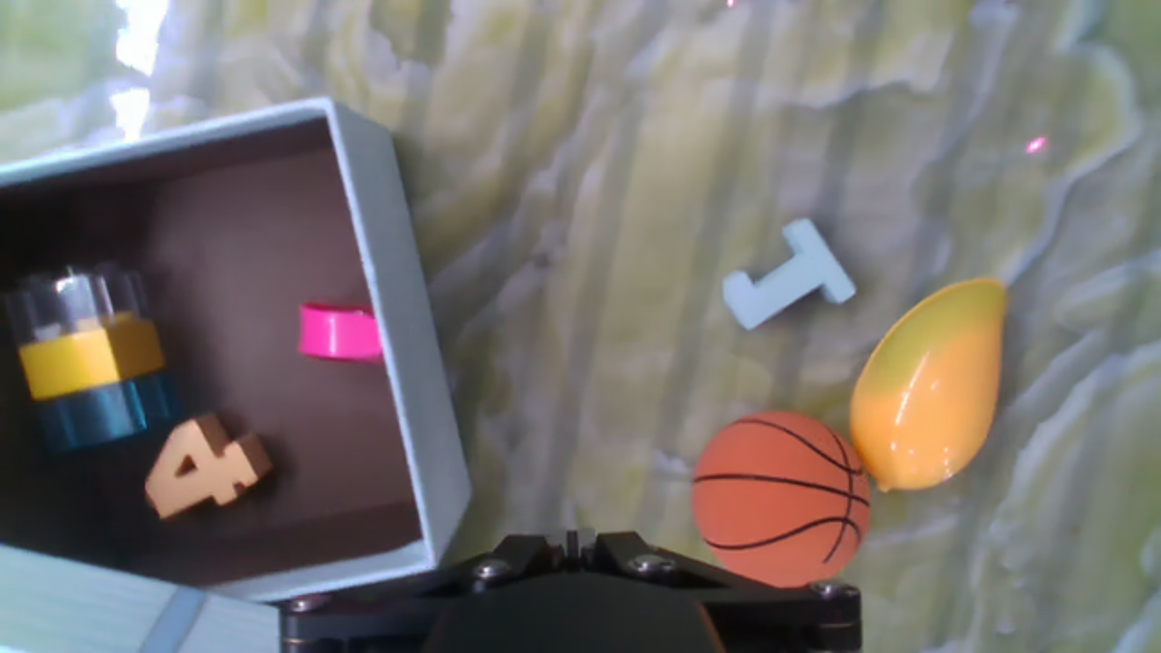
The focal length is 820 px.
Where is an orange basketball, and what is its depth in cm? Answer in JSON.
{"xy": [780, 477], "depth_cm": 26.1}
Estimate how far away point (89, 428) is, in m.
0.29
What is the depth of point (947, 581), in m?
0.32
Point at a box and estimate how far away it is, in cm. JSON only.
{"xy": [247, 205], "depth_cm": 30.8}
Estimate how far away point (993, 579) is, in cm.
32.0
